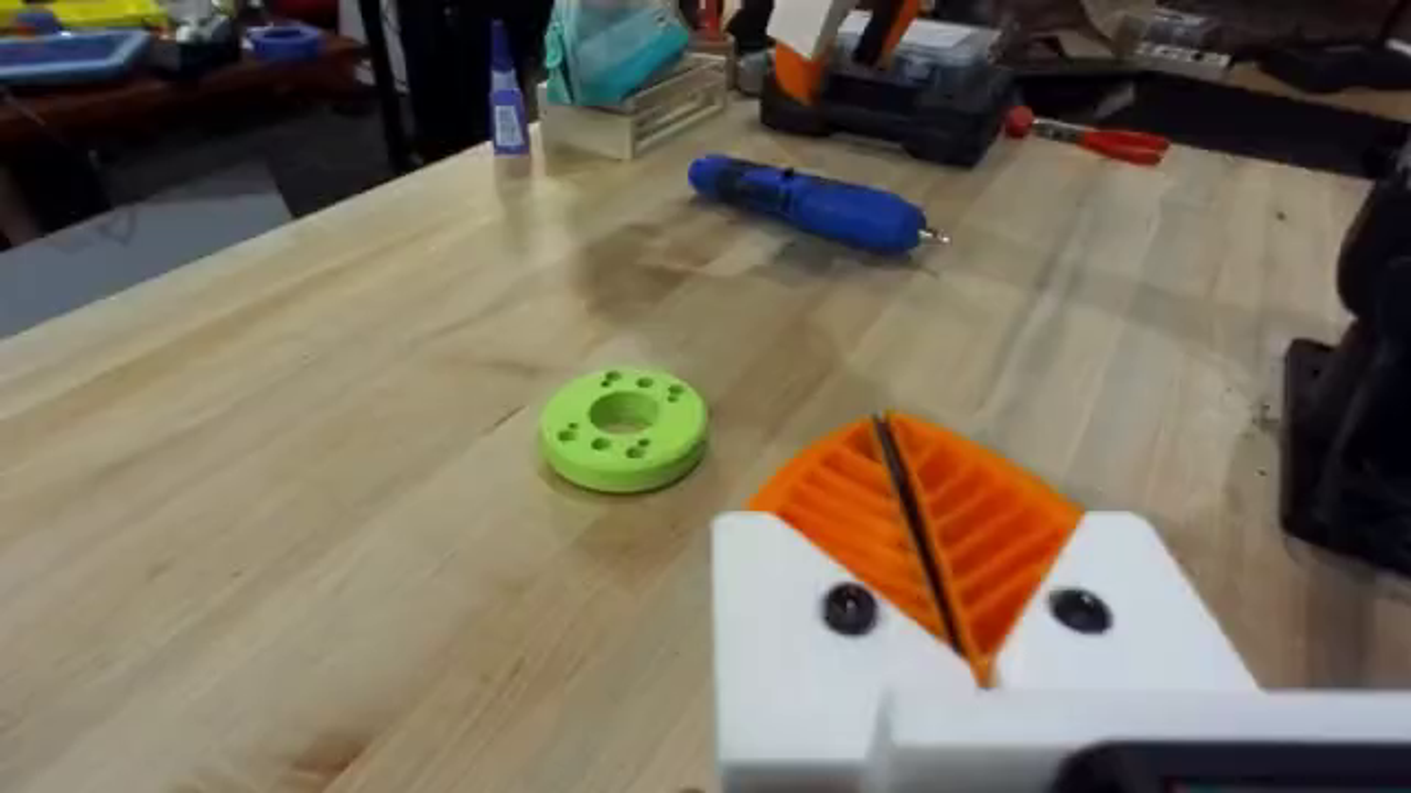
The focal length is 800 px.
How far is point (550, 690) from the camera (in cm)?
31.8
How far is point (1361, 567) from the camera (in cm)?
38.3
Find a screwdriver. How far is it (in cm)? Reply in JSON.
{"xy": [860, 216], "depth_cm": 60.7}
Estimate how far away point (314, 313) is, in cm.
53.8
